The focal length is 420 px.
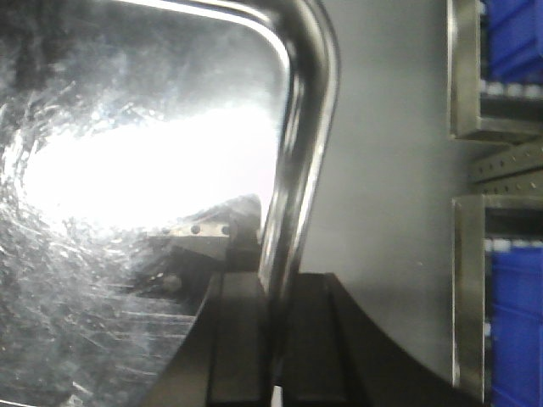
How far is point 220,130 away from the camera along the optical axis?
15.9cm

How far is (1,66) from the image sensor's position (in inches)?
6.10

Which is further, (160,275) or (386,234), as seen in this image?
(386,234)

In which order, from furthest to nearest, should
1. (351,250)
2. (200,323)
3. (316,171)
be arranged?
(351,250)
(316,171)
(200,323)

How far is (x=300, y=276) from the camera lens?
113 mm

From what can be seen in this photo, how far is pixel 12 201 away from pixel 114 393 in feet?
0.271

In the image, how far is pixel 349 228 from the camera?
1.152 meters

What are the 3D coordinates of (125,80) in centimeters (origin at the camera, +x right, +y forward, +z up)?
(-5.5, 15.7, 4.1)

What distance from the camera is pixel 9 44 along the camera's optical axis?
0.156m

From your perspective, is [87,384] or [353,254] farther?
[353,254]

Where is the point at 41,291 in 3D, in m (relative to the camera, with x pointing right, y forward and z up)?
(-0.087, 0.160, -0.038)

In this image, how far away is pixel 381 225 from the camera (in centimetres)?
115.0

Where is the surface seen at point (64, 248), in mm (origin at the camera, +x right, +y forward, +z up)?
(-78, 159, -22)

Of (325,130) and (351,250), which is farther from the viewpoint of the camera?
(351,250)

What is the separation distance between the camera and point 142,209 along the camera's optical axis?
16.1cm

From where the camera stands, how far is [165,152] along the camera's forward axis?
0.161 meters

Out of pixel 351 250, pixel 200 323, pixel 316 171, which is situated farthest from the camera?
pixel 351 250

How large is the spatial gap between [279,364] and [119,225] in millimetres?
89

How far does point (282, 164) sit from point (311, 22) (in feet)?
0.167

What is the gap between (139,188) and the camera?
161 mm

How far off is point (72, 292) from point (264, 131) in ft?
0.312

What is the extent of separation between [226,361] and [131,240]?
0.091 metres

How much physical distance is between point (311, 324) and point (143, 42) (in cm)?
12.0
